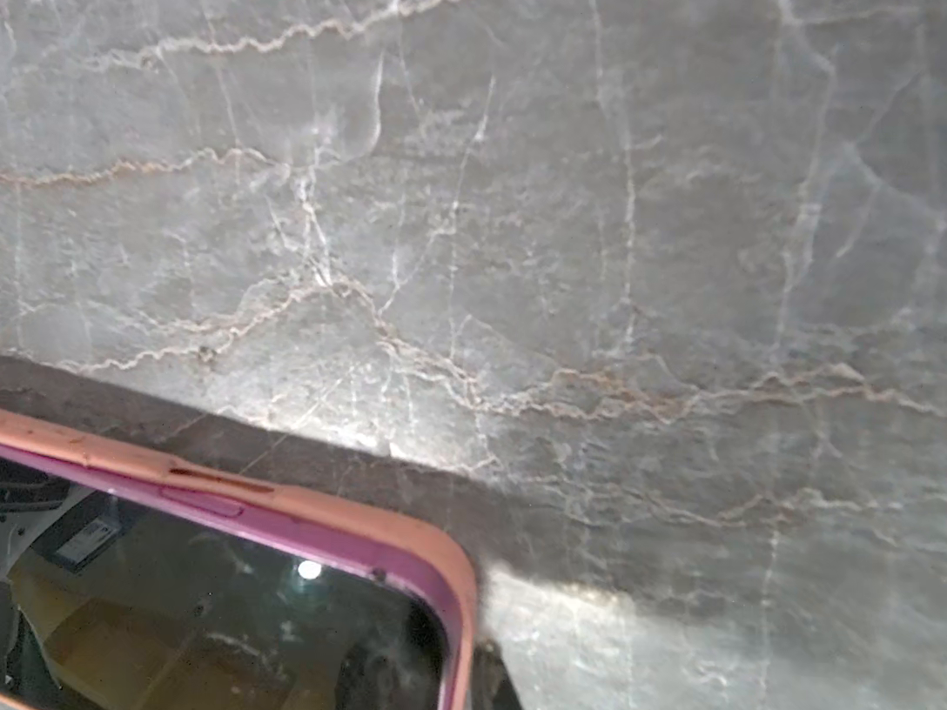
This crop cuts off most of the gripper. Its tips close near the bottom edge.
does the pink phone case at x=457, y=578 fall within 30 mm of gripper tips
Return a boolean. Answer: True
